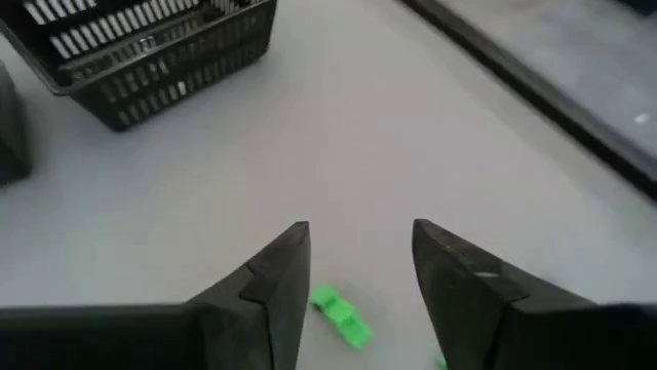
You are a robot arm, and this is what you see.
The point at (x=391, y=344) to the point at (x=577, y=179), how far (mm)? Roughly is fine. Leave out the unit.
172
Distance of the point at (x=391, y=344) from the lens (mm)? Roughly is fine. Leave out the unit.
163
I'd like the distance from the camera to the point at (x=83, y=248). I need it in mm. Roughly is fine. Leave out the unit.
177
What's the camera's distance to the point at (x=577, y=179) (mm)? Roughly is fine. Leave out the unit.
224
How much distance lies between the point at (x=159, y=48) and the point at (x=107, y=116), point to point (mm)? Roughly is fine. Leave out the unit.
53
